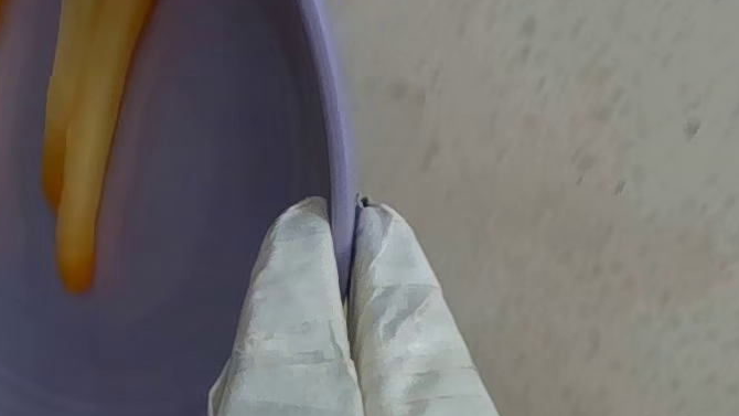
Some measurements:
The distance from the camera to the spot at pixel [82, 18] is 160 millimetres.
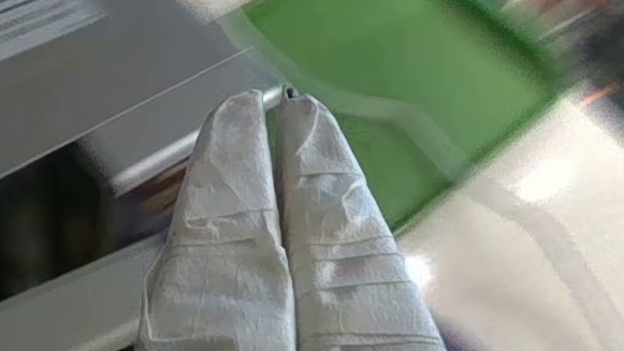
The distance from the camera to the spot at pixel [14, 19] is 309 millimetres.
